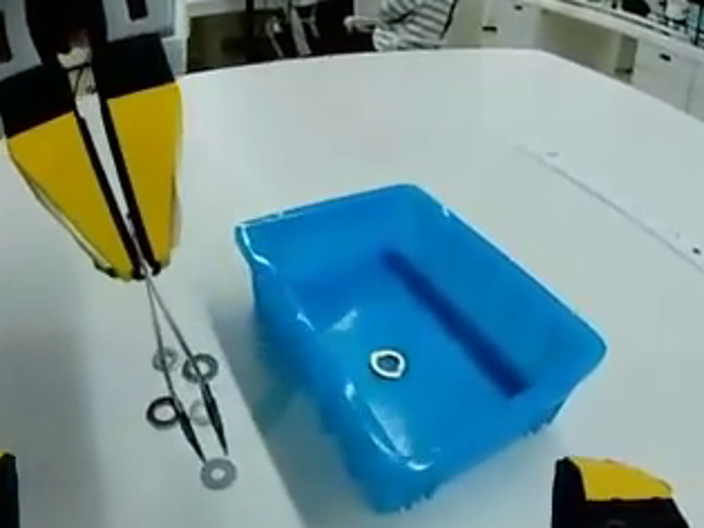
**Question:** I want to know how far the spot at pixel x=445, y=423 is from the camera. In millimeters, please. Answer in JSON.
**Answer:** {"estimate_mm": 218}

**Question:** Distance of the spot at pixel x=445, y=423 relative to the spot at pixel x=664, y=462 (millimeters)? Answer in JSON.
**Answer:** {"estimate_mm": 129}

**Question:** Could you estimate how much farther the spot at pixel x=202, y=316 is from the camera than the spot at pixel x=191, y=464 (millimeters)? Answer in JSON.
**Answer:** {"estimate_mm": 78}

**Question:** Estimate the distance that separates the spot at pixel x=640, y=213 and the spot at pixel x=202, y=316. In millimeters, please. Answer in JSON.
**Answer:** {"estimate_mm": 409}

**Question:** Give the range difference of the spot at pixel x=515, y=112 relative to the spot at pixel x=664, y=462. In millimeters, please. Answer in JSON.
**Answer:** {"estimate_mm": 412}

**Question:** the spot at pixel x=195, y=130 or the spot at pixel x=640, y=213 nearer to camera
Answer in JSON.
**Answer:** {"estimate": "spot at pixel x=640, y=213"}

**Question:** Compute the norm of the vector from the spot at pixel x=191, y=464 to the spot at pixel x=195, y=130. In millimeters, please. Answer in JSON.
**Answer:** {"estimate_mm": 408}

